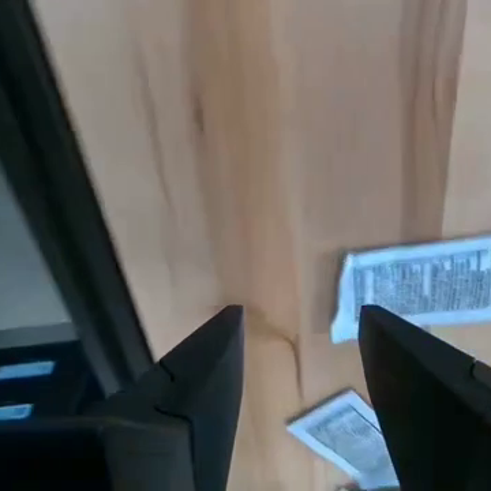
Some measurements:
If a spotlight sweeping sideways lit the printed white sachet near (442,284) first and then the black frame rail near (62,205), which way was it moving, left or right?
left
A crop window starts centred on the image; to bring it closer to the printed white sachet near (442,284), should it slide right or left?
right
